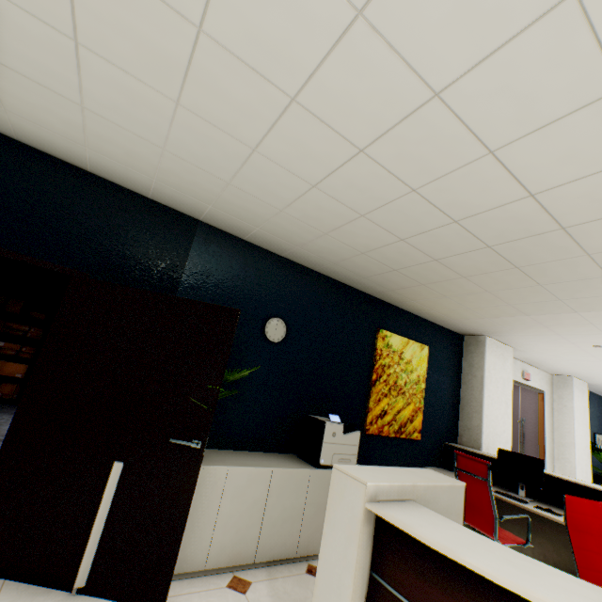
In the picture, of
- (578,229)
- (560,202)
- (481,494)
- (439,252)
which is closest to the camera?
(560,202)

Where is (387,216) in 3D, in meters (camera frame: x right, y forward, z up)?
(0.70, 2.44, 0.68)

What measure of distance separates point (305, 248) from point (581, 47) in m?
2.44

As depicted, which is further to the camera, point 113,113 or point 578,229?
point 578,229

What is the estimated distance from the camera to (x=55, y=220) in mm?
2518

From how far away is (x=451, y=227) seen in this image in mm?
2400

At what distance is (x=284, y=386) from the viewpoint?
350cm

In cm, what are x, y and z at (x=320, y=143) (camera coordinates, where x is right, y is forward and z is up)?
(12, 184, 96)

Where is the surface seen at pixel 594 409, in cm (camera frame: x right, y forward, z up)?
(874, 895, -323)

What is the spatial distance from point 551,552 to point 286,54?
228 inches

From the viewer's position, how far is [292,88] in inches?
60.3

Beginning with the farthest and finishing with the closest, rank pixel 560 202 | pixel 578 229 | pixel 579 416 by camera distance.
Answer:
pixel 579 416 > pixel 578 229 > pixel 560 202

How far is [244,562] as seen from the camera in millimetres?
2541

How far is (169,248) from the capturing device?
2.98 m

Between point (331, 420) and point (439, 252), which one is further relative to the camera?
point (331, 420)

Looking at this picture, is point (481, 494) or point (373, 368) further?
point (373, 368)

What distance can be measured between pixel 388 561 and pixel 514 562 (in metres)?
0.49

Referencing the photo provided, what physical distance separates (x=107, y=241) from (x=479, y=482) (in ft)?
14.7

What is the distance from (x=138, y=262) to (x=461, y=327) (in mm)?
4900

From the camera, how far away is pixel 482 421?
493 cm

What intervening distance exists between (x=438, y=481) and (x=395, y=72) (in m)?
2.16

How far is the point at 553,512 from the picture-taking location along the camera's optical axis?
3488 mm

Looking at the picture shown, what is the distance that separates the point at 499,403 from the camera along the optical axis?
17.3 feet
